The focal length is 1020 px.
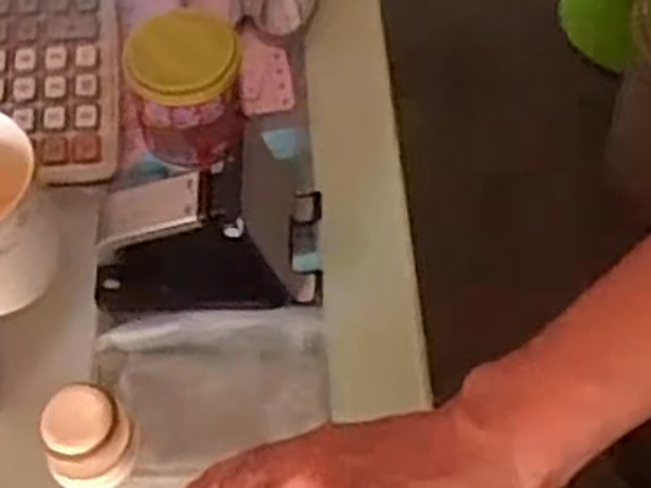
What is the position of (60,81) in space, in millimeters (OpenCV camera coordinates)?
(-158, -97, 596)

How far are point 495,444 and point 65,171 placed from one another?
282 millimetres

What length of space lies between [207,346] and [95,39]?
26.2cm

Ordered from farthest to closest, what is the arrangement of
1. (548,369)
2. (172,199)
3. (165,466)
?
(165,466) > (172,199) > (548,369)

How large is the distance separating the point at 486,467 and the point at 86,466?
7.14 inches

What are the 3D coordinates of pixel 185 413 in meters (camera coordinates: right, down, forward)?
(-0.098, 0.118, 0.716)

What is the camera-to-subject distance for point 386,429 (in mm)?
462

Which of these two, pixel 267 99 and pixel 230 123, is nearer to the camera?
pixel 230 123

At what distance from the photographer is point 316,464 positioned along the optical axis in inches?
17.11

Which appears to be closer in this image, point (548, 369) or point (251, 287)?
point (548, 369)

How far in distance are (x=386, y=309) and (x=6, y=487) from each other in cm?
32.6

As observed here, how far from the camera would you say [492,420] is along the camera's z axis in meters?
0.446

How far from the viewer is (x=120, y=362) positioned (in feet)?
2.423

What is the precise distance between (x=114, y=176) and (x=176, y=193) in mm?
78

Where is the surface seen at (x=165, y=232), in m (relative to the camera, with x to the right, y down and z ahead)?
(-0.081, -0.006, 0.516)

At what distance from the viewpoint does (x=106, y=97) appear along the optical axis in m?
0.598

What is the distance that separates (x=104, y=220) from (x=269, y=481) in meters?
0.177

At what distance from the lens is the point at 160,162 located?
0.568 metres

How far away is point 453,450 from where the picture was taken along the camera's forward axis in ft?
1.455

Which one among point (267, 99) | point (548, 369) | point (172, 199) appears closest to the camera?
point (548, 369)

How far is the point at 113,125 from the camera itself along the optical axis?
597mm

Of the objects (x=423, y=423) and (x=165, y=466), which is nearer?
(x=423, y=423)

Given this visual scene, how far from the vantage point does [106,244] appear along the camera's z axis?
1.726 feet
